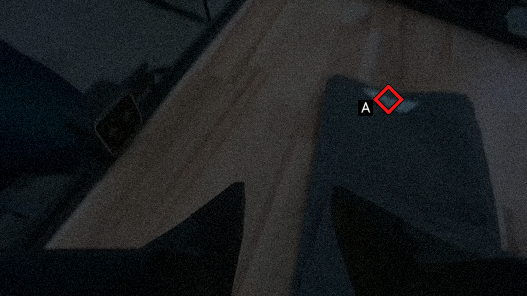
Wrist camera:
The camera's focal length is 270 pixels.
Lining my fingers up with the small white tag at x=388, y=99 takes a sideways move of 12.7 cm right.
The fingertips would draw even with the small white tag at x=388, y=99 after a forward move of 19.9 cm.
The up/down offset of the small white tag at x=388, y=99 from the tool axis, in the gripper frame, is 0.4 cm up.
